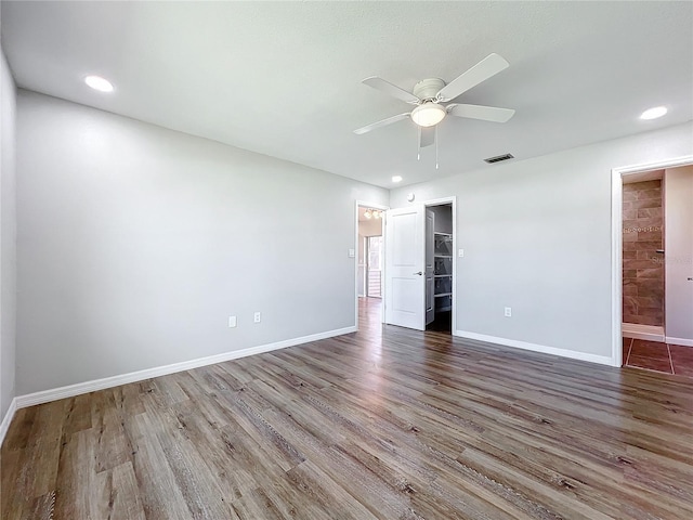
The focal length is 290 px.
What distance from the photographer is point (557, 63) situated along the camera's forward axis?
76.7 inches

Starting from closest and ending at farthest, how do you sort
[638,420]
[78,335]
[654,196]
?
[638,420] < [78,335] < [654,196]

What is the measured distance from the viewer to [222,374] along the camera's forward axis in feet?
9.72

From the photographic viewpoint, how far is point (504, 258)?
13.3ft

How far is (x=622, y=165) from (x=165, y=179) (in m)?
4.94

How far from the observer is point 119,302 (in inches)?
106

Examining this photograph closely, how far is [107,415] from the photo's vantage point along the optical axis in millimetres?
2162

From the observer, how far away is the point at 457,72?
2.02m

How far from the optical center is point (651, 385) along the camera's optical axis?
269 centimetres

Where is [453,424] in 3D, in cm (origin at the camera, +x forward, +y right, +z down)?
(205, 77, 118)

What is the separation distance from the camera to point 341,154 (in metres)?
3.66

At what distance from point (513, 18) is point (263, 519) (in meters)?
2.86

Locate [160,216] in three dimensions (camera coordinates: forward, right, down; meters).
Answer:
(2.93, -1.90, -0.45)

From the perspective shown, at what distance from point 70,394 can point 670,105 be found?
5770 mm

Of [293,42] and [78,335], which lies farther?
[78,335]

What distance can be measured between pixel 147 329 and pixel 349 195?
10.9ft

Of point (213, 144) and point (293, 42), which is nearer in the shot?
point (293, 42)

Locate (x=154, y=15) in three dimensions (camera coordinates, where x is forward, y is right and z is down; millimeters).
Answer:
(1593, -1073, -1363)

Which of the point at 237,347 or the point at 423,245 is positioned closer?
the point at 237,347

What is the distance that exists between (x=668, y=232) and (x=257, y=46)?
5.67 metres

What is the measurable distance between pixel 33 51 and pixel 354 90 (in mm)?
2161

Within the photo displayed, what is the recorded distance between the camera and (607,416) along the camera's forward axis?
2.14 meters

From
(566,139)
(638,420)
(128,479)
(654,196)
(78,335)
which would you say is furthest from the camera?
(654,196)
